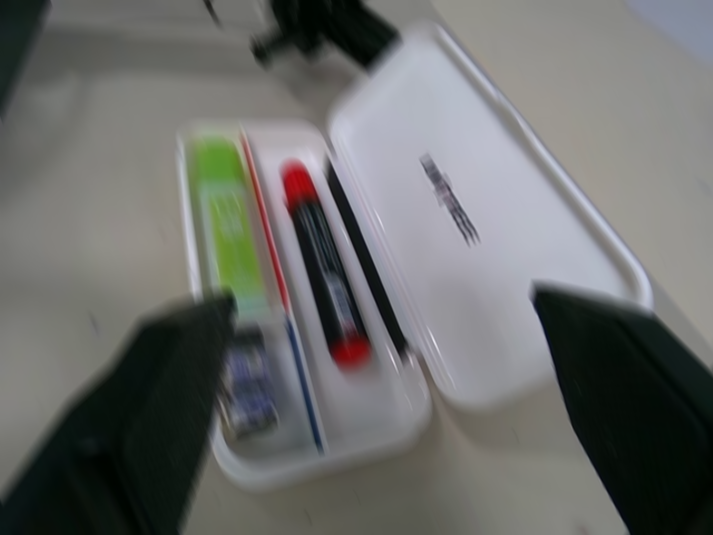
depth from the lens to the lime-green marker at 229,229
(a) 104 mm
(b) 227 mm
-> (b)
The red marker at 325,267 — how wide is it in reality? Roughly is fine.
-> 18 mm
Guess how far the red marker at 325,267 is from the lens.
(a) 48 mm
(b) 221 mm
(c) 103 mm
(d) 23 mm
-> (b)
